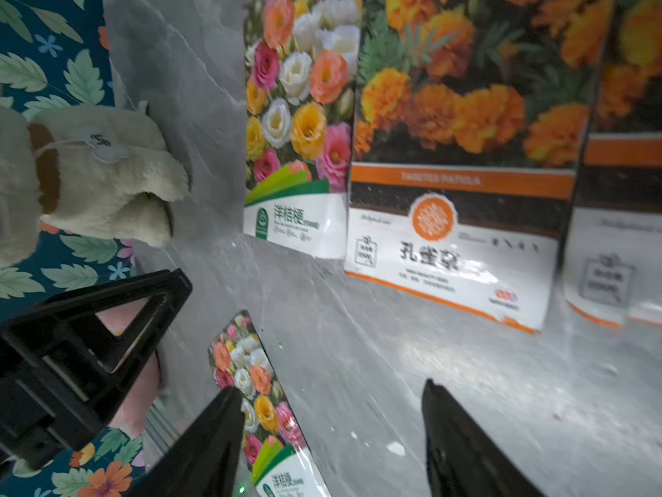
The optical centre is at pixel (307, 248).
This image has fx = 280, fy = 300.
**Give me the signed offset of the white fluffy plush toy from the camera along each of the axes x right, y down, z forward, in cm.**
(-22.7, -6.5, 26.8)

